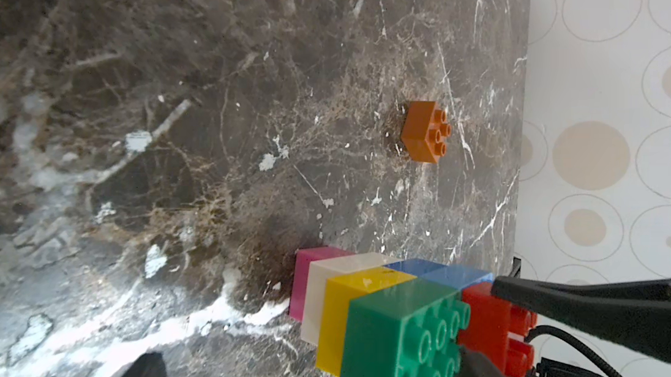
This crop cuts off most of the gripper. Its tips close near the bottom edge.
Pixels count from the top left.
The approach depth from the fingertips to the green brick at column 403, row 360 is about 2.4 cm.
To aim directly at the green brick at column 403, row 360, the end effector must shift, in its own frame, down.
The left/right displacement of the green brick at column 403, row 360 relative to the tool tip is 2.9 cm to the right.
